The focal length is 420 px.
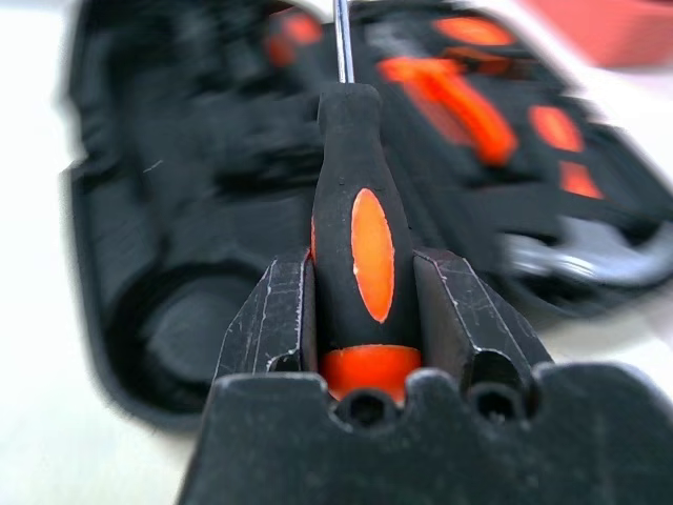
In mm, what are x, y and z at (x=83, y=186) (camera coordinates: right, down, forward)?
(-91, -23, 150)

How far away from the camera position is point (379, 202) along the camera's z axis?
0.097 m

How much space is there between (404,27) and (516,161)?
0.125 meters

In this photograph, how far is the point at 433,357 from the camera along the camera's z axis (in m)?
0.073

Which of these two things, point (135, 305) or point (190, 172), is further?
point (190, 172)

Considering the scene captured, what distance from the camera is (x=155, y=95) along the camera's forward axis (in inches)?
7.84

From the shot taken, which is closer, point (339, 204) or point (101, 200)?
point (339, 204)

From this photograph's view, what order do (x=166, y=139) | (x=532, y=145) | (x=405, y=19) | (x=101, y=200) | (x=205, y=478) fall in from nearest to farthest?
(x=205, y=478)
(x=101, y=200)
(x=166, y=139)
(x=532, y=145)
(x=405, y=19)

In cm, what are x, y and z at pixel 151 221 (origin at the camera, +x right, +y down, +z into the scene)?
(-6.7, -1.1, 15.5)

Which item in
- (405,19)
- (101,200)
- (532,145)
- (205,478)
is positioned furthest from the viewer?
(405,19)

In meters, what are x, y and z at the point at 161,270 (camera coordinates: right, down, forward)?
(-0.060, 0.007, 0.146)

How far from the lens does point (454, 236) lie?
17.8 centimetres

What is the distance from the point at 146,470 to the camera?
0.125 meters

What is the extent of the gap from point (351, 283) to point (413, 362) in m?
0.020

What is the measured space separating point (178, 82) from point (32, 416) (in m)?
0.160

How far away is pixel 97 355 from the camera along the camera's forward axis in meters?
0.116

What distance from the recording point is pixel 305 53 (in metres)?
0.227

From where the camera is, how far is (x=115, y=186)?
6.18 inches

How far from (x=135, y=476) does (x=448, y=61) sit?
262 millimetres

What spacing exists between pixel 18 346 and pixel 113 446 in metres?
0.048

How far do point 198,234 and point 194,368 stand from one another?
0.052 meters

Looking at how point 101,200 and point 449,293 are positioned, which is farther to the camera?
point 101,200

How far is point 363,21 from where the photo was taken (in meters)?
0.272
